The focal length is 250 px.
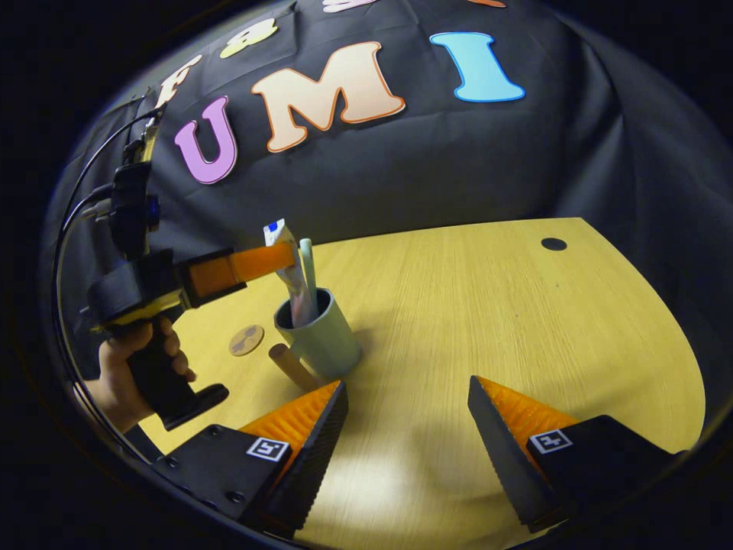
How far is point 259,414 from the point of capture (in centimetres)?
26.3

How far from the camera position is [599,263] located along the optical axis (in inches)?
11.52

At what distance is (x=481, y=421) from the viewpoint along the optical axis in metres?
0.106

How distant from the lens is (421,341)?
30.3 centimetres

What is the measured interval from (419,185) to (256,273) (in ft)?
1.567

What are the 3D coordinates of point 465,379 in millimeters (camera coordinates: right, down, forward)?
(105, 131, 231)

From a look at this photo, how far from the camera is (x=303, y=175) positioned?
59.7cm

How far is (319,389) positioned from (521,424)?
115mm

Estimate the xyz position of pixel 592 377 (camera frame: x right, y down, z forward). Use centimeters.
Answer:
(23.8, 12.8, 15.6)

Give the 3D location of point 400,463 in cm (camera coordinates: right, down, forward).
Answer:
(2.2, 20.4, 16.7)

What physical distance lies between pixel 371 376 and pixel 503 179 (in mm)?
538

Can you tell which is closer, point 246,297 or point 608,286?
point 608,286

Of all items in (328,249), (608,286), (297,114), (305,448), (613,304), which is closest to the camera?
(305,448)

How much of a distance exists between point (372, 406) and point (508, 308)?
23.1 cm

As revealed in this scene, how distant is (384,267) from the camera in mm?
503

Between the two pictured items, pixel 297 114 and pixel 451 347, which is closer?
pixel 451 347

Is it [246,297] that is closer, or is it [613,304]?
[613,304]

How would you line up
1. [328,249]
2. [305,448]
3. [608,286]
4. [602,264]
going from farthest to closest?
[328,249] → [602,264] → [608,286] → [305,448]

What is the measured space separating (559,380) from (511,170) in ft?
1.654

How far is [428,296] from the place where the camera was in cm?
38.2

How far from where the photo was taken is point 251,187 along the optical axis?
65.0 centimetres

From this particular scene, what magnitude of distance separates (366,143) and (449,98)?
0.232 m

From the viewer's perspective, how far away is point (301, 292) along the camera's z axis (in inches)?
9.98
